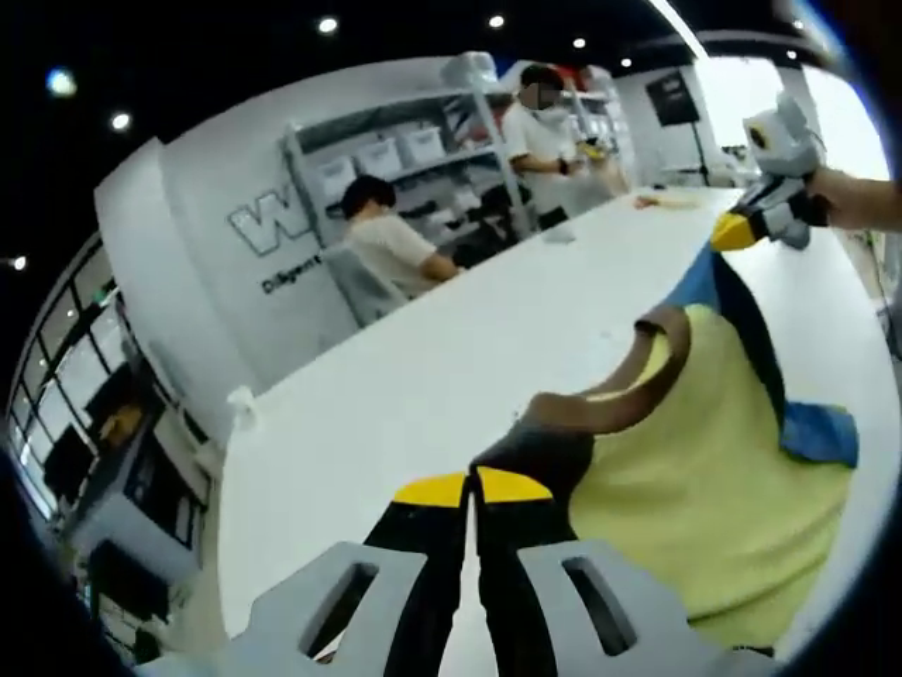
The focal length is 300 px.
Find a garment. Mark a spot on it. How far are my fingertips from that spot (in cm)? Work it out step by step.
Where the fingertips would meet: at (452, 457), depth ≈ 12.4 cm
Garment: at (384, 240), depth ≈ 103.8 cm
Forward = object depth - fingertip depth = 103.8 - 12.4 = 91.4 cm
Right of the fingertips ≈ -27.2 cm
Down from the fingertips ≈ -42.1 cm
Straight-line distance = √(forward² + right² + down²) = √(91.4² + (-27.2)² + (-42.1)²) = 104.2 cm
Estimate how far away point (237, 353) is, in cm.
175.6
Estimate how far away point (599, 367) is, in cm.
38.9
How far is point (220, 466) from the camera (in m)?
1.658
